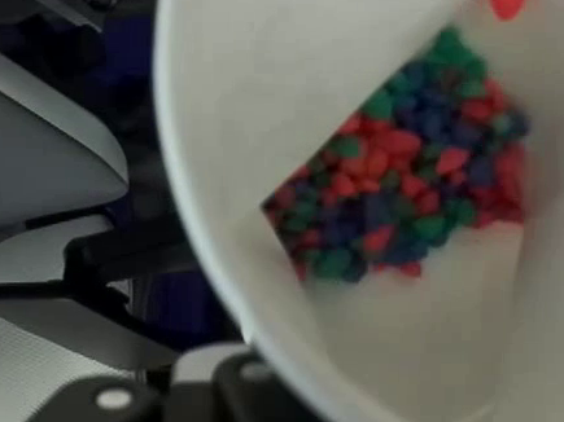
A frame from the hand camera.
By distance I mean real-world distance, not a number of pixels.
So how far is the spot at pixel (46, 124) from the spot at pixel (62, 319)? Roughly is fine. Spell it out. two hundred thirty-four millimetres
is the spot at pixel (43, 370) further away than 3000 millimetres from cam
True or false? false
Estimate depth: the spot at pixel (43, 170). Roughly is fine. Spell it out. one thousand thirteen millimetres
